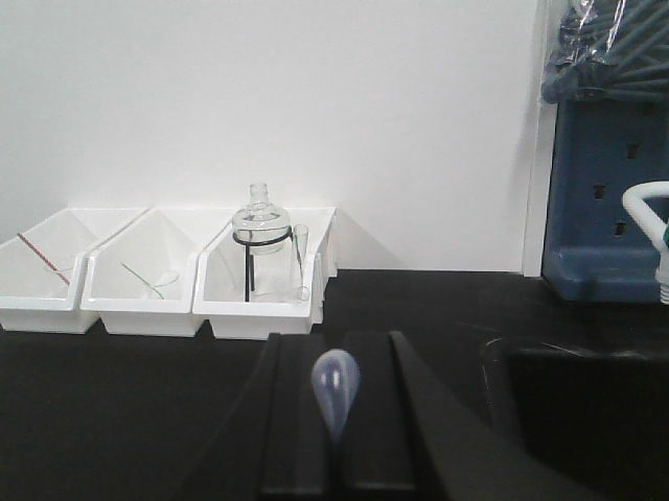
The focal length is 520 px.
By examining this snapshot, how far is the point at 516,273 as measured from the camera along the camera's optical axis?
2.651ft

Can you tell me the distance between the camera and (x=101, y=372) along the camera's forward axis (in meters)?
0.65

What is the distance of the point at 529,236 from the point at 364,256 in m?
0.26

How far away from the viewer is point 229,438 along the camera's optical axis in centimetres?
8.1

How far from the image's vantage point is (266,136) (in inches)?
31.10

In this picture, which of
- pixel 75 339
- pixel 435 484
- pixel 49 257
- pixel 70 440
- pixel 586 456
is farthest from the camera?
pixel 49 257

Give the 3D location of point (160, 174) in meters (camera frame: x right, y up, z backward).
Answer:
(-0.285, 0.097, -0.844)

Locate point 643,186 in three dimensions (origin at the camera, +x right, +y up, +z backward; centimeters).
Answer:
(34.4, 5.4, -58.1)

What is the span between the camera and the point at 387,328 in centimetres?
69.7

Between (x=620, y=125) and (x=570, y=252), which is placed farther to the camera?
(x=570, y=252)

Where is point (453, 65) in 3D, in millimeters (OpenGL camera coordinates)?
(161, 232, -710)

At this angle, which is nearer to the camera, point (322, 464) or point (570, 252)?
point (322, 464)

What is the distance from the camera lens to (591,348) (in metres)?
0.63

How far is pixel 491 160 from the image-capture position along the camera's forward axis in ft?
2.47

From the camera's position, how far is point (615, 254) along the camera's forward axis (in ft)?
2.40

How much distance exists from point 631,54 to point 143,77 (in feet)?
2.15

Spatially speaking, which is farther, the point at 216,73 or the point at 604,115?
the point at 216,73

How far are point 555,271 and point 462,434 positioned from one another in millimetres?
715

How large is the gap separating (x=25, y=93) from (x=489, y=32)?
0.71 m

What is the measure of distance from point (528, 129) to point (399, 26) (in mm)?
230

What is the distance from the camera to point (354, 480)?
2.89 inches

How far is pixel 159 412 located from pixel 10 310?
0.30m

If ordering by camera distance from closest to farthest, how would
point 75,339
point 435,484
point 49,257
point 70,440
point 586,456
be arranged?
point 435,484
point 70,440
point 586,456
point 75,339
point 49,257
